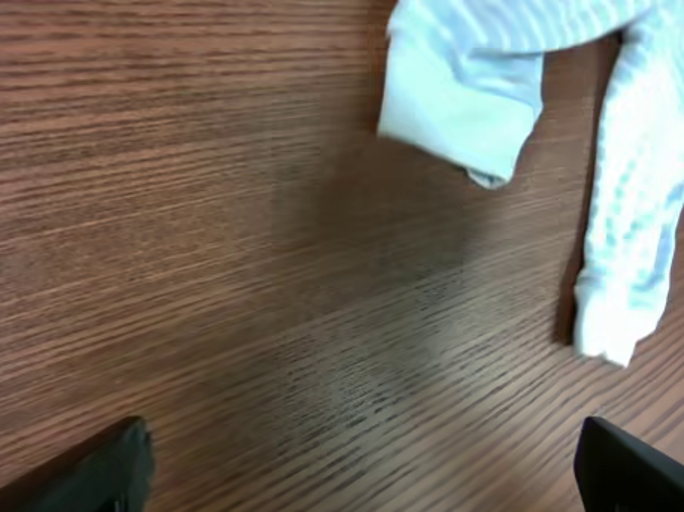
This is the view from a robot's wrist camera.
Aligning the fingers with the striped garment at (468, 44), as seen in the wrist camera, takes a vertical move of 7 cm up.
The striped garment at (468, 44) lies ahead of the gripper tips, along the gripper axis, by 14 cm.
Lining my fingers up with the striped garment at (468, 44) takes a sideways move of 4 cm right.
